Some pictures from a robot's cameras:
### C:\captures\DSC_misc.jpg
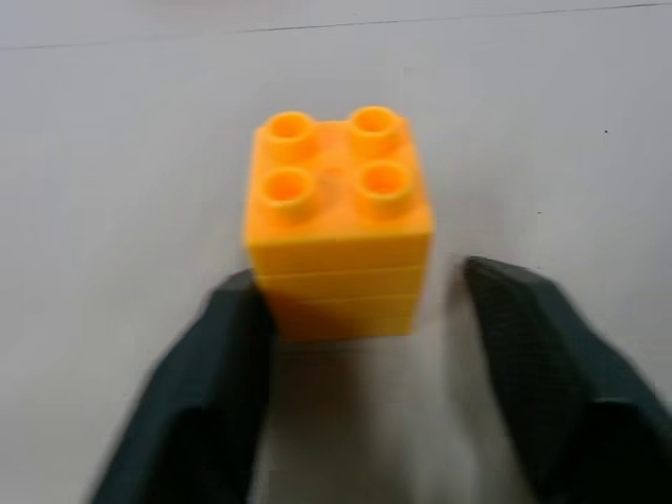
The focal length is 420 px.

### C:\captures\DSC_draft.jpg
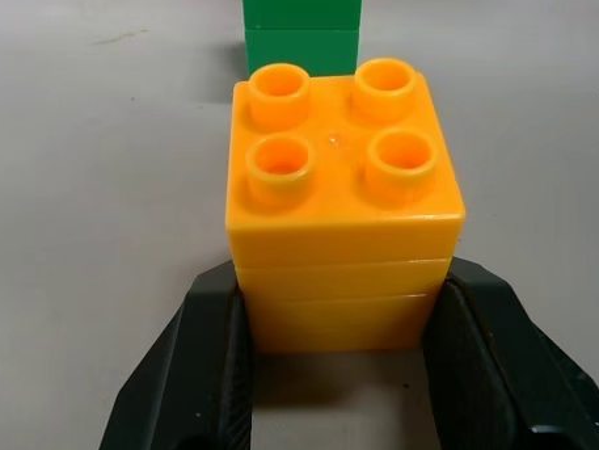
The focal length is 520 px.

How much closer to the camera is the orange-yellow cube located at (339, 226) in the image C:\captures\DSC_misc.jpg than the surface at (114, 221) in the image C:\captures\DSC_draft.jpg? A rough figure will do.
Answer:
5 centimetres
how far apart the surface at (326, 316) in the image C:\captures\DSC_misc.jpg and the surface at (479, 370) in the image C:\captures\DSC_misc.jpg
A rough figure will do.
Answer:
4 centimetres
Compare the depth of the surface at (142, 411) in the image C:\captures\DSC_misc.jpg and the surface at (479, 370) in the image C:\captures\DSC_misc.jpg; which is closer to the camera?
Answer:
the surface at (142, 411) in the image C:\captures\DSC_misc.jpg
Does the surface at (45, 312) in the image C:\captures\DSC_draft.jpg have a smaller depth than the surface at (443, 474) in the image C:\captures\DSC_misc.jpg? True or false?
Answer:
false
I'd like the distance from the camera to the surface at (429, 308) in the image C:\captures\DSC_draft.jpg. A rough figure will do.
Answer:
9 centimetres
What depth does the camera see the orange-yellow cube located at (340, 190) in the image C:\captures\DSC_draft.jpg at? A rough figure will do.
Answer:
7 centimetres
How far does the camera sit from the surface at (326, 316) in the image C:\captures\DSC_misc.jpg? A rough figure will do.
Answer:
9 centimetres
